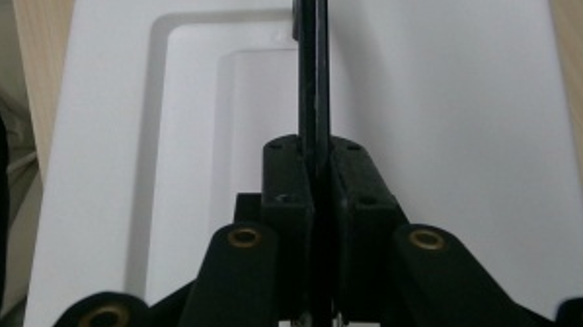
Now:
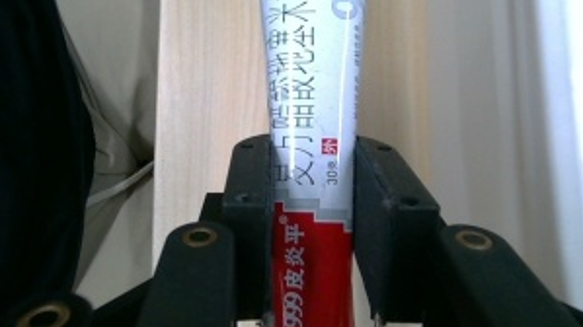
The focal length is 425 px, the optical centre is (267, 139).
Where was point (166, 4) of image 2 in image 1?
[17, 7]
